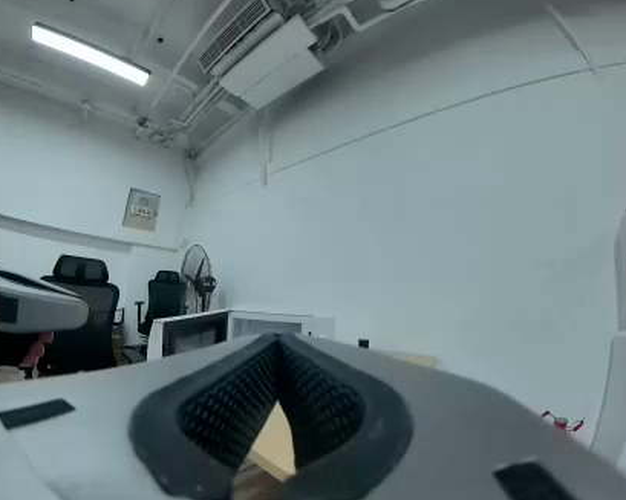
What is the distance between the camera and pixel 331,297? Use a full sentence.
In camera coordinates, pixel 331,297 has a depth of 1.54 m.

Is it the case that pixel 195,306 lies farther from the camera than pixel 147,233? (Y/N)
N.

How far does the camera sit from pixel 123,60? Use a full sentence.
Pixel 123,60 appears at a camera distance of 1.14 m.

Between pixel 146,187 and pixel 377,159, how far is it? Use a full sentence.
Between pixel 377,159 and pixel 146,187, the distance is 2.95 m.

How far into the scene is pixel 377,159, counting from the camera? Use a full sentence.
From where the picture was taken, pixel 377,159 is about 1.45 m away.

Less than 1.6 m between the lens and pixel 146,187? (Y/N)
N.

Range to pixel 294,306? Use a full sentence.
Measured from the camera, pixel 294,306 is 1.71 m away.

